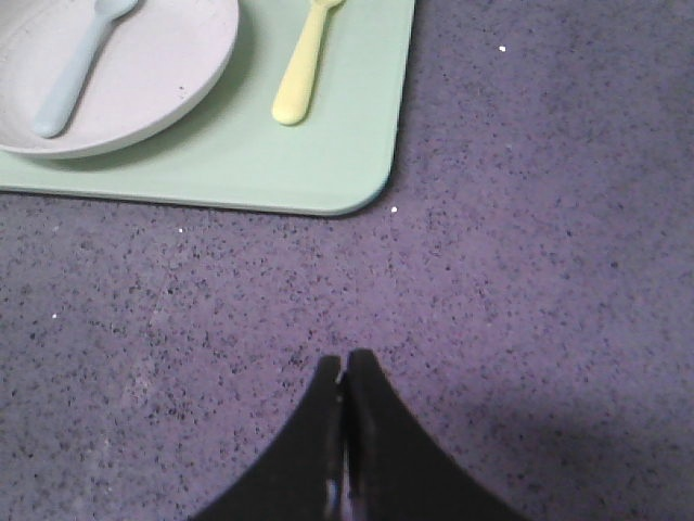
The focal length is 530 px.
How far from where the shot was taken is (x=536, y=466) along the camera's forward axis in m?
0.23

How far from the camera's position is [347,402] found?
0.302 feet

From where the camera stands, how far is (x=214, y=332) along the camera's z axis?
275 mm

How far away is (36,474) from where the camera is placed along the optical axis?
24.9cm

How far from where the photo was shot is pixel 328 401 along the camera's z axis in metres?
0.09

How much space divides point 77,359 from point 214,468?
94 mm

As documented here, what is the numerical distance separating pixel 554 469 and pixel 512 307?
7.4 centimetres

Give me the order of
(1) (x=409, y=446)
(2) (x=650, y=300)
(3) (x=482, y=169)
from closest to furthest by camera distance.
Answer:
(1) (x=409, y=446), (2) (x=650, y=300), (3) (x=482, y=169)

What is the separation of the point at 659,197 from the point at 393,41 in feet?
0.63

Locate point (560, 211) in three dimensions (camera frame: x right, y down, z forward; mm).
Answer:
(117, -20, 290)

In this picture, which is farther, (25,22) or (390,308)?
(25,22)

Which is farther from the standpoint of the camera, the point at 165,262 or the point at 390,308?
the point at 165,262

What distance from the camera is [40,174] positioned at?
1.092 ft

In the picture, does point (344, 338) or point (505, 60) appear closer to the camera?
point (344, 338)

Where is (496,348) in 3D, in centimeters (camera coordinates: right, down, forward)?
(7.3, 4.8, 25.7)

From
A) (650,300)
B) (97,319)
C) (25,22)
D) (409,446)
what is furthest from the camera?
(25,22)

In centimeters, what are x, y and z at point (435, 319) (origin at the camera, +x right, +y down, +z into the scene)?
(4.6, 3.6, 26.7)

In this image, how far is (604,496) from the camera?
0.22 meters

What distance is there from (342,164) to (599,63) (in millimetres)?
176

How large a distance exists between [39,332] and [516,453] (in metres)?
0.25

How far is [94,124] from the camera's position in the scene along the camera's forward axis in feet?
1.14

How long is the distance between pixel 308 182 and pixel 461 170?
89 mm

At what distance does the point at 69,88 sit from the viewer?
0.36 metres
